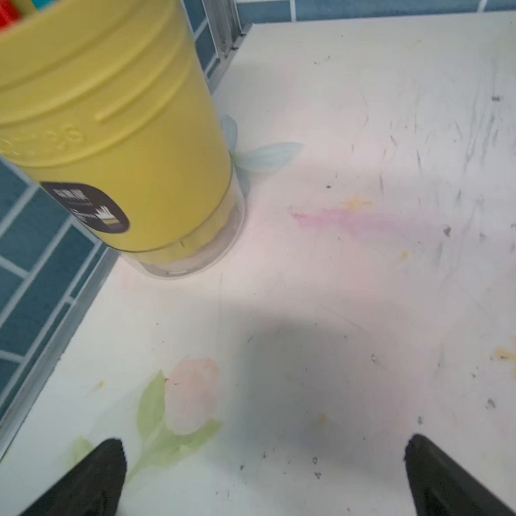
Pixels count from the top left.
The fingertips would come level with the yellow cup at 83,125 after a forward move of 7.1 cm.
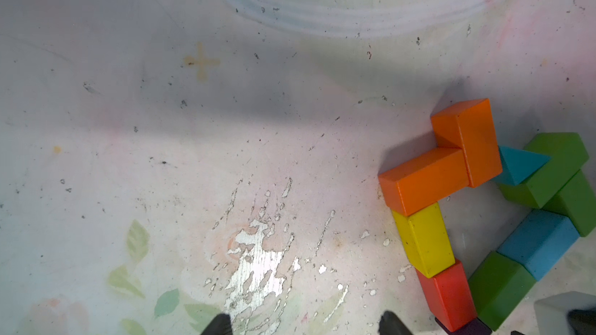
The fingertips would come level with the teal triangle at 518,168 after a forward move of 12.0 cm.
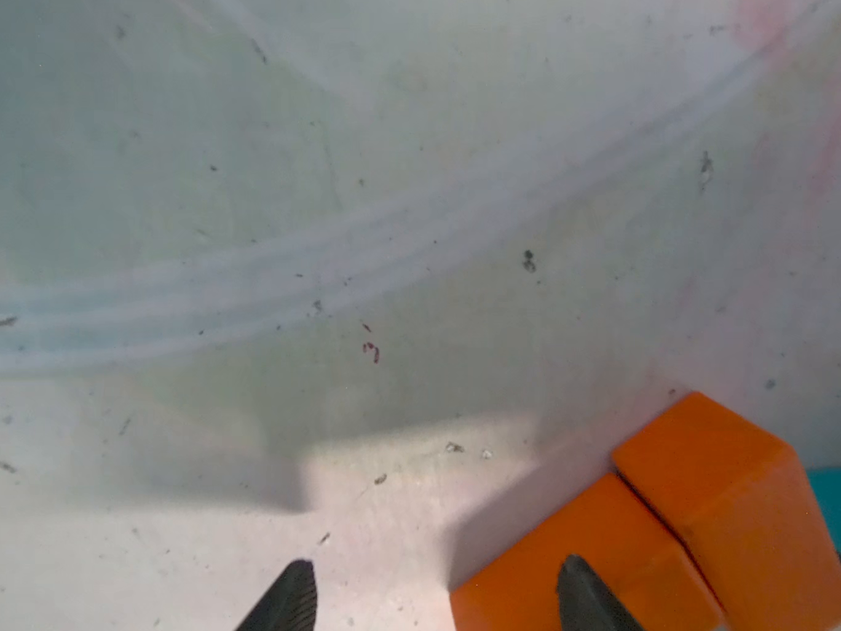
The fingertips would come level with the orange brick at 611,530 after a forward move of 1.0 cm.
